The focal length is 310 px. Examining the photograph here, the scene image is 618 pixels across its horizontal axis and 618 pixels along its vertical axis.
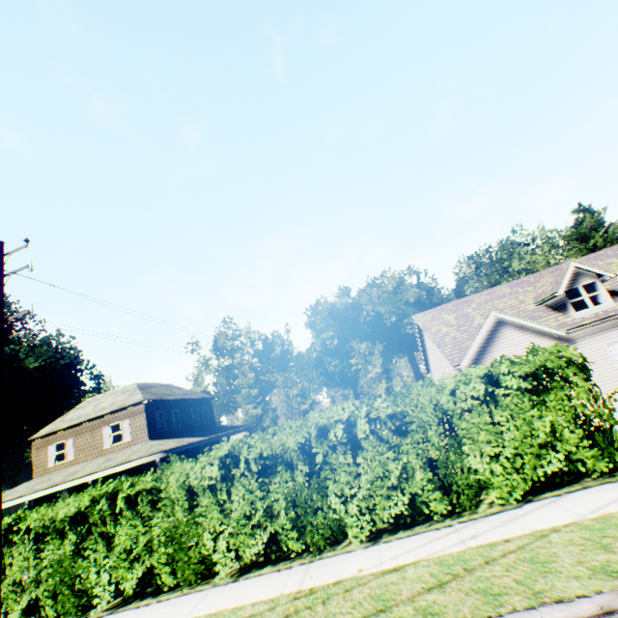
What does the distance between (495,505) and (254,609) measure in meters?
6.04

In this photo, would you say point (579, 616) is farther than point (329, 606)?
No

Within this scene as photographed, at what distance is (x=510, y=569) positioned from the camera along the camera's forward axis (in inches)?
202

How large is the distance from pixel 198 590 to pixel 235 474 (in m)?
2.79

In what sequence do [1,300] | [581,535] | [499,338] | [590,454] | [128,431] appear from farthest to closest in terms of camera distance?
[128,431] > [499,338] > [1,300] > [590,454] > [581,535]

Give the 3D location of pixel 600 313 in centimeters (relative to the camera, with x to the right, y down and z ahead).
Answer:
(1572, 23, 1669)

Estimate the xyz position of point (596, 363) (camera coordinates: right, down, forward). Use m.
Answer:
(14.98, 2.84, 16.11)

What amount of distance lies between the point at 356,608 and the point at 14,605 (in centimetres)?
1053

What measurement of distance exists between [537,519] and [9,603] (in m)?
15.4

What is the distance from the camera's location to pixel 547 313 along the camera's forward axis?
59.9 ft

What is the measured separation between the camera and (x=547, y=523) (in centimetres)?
605

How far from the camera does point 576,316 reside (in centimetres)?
1702

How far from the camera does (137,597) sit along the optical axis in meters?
9.03

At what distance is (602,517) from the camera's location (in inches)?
225

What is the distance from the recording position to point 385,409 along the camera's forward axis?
8.38m

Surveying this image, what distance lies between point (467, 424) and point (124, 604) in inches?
427

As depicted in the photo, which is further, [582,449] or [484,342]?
[484,342]

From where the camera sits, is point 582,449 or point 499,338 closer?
point 582,449

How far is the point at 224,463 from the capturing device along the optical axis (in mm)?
9039

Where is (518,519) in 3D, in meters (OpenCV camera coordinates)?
(4.44, 4.46, 6.56)

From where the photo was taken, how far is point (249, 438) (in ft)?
35.0

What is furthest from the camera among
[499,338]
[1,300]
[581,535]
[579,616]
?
[499,338]

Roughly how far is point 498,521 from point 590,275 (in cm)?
1714
